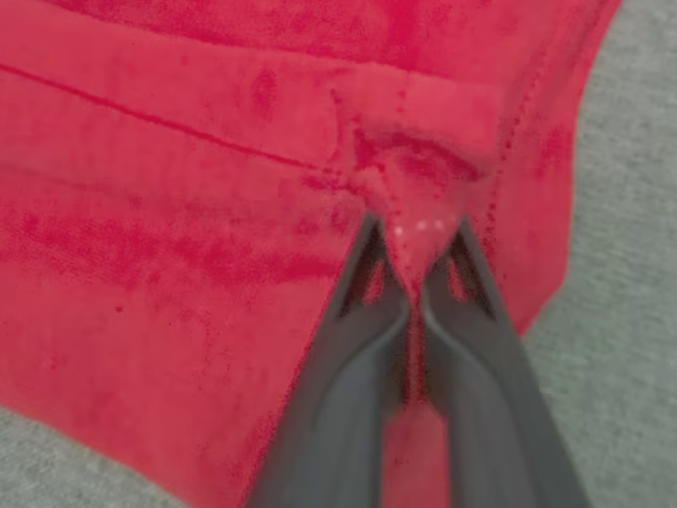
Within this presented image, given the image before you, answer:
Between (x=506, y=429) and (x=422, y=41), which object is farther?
(x=422, y=41)

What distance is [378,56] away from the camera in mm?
127

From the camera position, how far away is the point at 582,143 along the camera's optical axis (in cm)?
12.7

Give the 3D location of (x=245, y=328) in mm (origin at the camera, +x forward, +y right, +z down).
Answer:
(126, -17, 13)

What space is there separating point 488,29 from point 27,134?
3.51 inches

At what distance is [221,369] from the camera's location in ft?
0.412

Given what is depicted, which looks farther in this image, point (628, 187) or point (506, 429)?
point (628, 187)

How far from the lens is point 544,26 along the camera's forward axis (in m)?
0.124

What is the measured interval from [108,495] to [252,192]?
0.201 ft

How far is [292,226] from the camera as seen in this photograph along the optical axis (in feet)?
0.413

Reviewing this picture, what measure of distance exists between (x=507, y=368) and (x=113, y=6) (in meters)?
0.108

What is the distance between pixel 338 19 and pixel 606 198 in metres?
0.064

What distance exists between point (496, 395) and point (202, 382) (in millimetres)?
69

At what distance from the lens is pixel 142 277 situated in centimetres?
13.0

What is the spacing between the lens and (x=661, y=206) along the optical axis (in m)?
0.125

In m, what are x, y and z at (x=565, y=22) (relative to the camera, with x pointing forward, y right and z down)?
(0.124, 0.045, -0.046)

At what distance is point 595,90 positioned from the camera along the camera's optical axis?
0.127m

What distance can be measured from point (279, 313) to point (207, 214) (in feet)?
0.076

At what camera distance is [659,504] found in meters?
0.122

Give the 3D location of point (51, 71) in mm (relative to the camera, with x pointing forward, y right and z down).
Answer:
(128, -54, -34)
